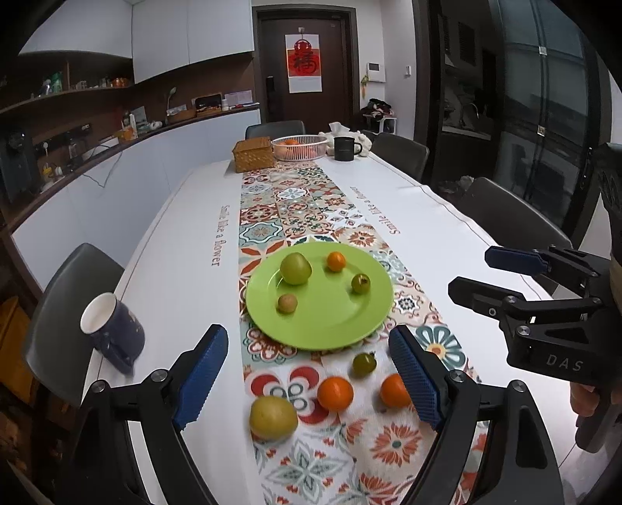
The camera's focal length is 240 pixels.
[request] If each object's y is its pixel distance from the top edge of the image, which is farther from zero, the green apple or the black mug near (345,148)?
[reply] The green apple
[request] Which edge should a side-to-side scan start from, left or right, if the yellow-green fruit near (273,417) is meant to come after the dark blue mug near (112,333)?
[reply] Left
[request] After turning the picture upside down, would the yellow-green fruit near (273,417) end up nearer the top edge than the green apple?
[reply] Yes
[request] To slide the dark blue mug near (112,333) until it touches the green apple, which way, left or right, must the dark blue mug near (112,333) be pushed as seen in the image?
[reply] Right
